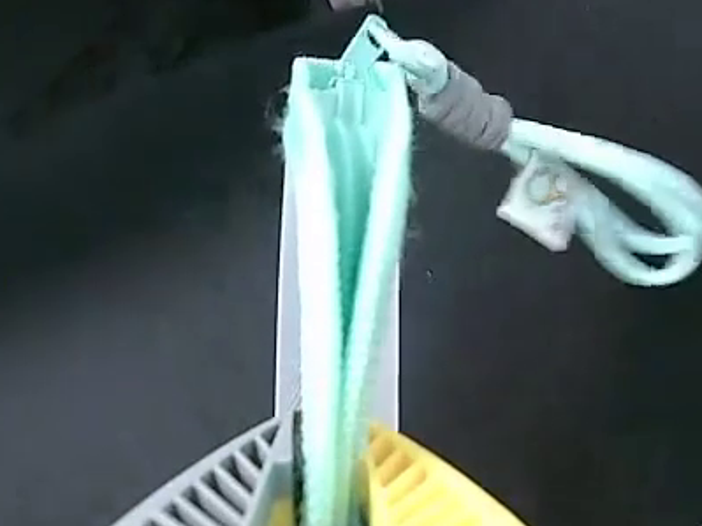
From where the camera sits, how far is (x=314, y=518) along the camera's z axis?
11.9 centimetres

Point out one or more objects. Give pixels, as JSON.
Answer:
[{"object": "pouch", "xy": [343, 248]}, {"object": "grey zipper slider", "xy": [467, 111]}, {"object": "mint strap", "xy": [625, 211]}, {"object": "small white tag", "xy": [532, 201]}]

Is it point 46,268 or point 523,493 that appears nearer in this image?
point 523,493

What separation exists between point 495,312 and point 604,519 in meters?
0.10

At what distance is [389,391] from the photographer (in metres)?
0.36

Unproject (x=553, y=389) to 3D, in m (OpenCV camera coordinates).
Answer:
(0.086, 0.054, 0.335)

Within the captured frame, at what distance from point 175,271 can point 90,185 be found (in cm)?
9.0

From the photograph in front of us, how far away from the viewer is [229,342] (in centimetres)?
40.1

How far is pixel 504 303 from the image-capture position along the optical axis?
0.36 meters

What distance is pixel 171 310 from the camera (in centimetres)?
42.2

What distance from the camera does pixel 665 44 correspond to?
1.266 feet

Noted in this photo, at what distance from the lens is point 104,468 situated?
0.40m

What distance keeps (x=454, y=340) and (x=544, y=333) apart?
40mm

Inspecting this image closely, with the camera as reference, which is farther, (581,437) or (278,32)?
(278,32)

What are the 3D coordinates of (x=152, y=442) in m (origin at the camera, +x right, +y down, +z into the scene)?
(-0.099, 0.090, 0.394)

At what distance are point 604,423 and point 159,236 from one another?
256mm

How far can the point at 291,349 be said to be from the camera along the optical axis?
385mm
